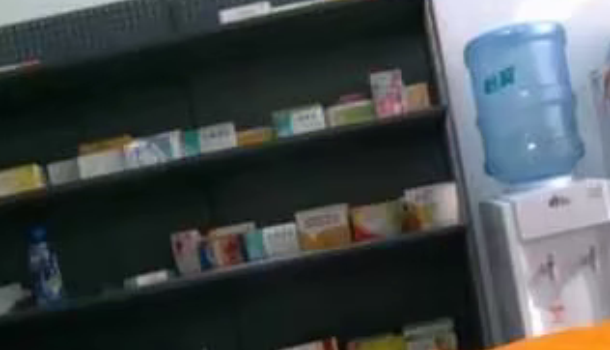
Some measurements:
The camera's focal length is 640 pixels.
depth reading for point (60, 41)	2.04 metres
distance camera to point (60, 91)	1.98 metres
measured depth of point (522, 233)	1.49 metres
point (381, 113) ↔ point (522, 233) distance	0.52 metres
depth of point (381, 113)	1.77 metres
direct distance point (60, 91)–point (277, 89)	0.62 metres
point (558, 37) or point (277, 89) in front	point (558, 37)
